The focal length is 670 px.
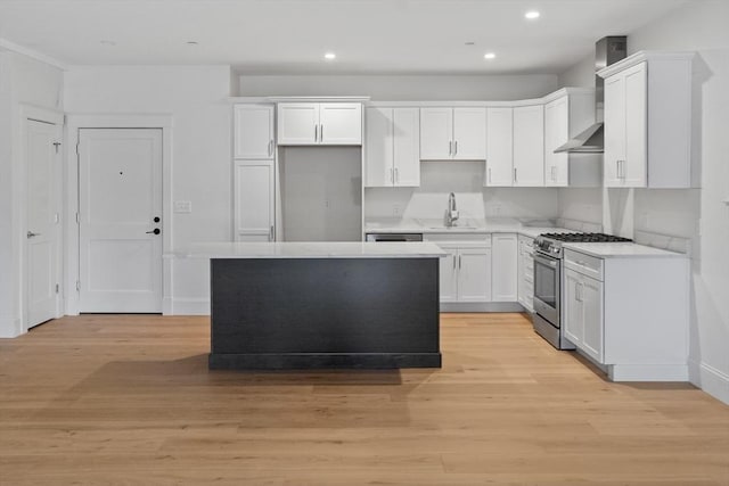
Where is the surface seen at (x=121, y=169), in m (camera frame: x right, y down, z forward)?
(-2.62, -0.80, 7.27)

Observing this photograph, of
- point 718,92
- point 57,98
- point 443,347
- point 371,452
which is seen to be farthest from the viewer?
point 57,98

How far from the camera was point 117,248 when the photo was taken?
7.32 m

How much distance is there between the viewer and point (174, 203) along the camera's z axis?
7.26 meters

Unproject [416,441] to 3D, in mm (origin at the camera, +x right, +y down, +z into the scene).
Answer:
(270, 1033, 3514)

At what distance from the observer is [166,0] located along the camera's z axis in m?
4.70

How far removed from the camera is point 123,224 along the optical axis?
7.29 meters

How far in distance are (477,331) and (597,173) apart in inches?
73.2

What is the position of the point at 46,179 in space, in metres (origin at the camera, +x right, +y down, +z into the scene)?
(-3.24, -0.65, 6.86)

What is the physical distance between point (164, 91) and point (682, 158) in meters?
5.13

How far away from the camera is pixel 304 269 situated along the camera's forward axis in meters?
4.94

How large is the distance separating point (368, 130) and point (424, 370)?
3.22 metres

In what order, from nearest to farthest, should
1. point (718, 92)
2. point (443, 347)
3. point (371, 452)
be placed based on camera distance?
1. point (371, 452)
2. point (718, 92)
3. point (443, 347)

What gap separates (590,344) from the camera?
4.86 m

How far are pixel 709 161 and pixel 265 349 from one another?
10.9 feet

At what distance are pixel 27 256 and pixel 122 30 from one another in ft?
7.96

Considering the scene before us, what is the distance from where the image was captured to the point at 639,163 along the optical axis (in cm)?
469

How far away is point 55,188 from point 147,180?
0.94 m

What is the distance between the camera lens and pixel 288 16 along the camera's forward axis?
5.12m

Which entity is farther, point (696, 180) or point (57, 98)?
point (57, 98)

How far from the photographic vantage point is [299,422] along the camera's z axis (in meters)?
3.82

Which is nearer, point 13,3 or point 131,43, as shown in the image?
point 13,3

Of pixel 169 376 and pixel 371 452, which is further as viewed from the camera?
pixel 169 376
